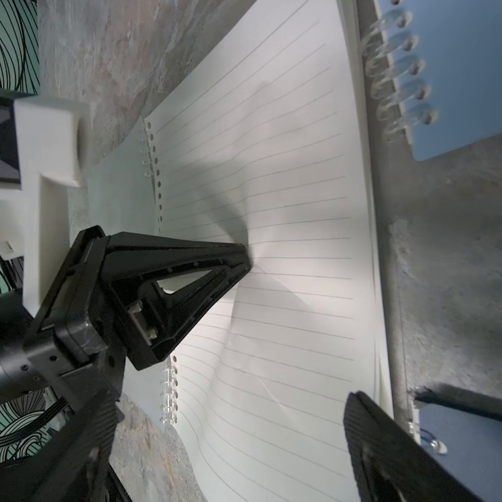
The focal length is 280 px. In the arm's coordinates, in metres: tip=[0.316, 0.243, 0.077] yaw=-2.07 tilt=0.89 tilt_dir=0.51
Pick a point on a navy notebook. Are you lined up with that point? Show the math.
Navy notebook: at (485, 65)
Where the gripper would land, going straight down: (327, 350)
Gap right in the image ≈ 0.057 m
Gap up in the image ≈ 0.110 m
Image right, in the arm's axes = (cos(yaw), sin(yaw)) = (cos(-2.07), sin(-2.07)) = (-0.479, -0.878)
Image up, in the arm's axes = (-sin(yaw), cos(yaw)) = (0.878, -0.479)
Move = gap right · image right + gap up · image up = 0.057 · (-0.479, -0.878) + 0.110 · (0.878, -0.479) = (0.069, -0.103) m
Goal = tip + move = (0.316, 0.243) + (0.069, -0.103) = (0.385, 0.140) m
Length of the move = √(0.069² + (-0.103)²) = 0.124 m
Lined up (within 0.02 m)? 0.124 ≥ 0.02, so no
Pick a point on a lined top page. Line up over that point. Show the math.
Lined top page: at (256, 134)
Where the gripper would land, going straight down: (327, 350)
Gap right in the image ≈ -0.043 m
Gap up in the image ≈ 0.110 m
Image right, in the arm's axes = (cos(yaw), sin(yaw)) = (cos(-2.07), sin(-2.07)) = (-0.479, -0.878)
Image up, in the arm's axes = (-sin(yaw), cos(yaw)) = (0.878, -0.479)
Move = gap right · image right + gap up · image up = -0.043 · (-0.479, -0.878) + 0.110 · (0.878, -0.479) = (0.117, -0.015) m
Goal = tip + move = (0.316, 0.243) + (0.117, -0.015) = (0.433, 0.228) m
Length of the move = √(0.117² + (-0.015)²) = 0.118 m
Lined up before moving (within 0.02 m)? 0.118 ≥ 0.02, so no
